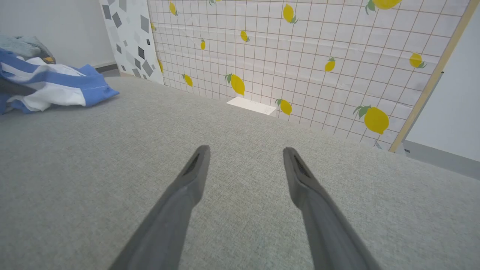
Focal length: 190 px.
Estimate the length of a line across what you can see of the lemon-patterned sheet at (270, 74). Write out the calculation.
Real span ≈ 120.7 cm
Edge pixels: (164, 74), (431, 74)
Apparent span = 431 − 164 = 267 px
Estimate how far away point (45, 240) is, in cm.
12.5
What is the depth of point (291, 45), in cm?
68.0
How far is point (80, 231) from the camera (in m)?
0.132
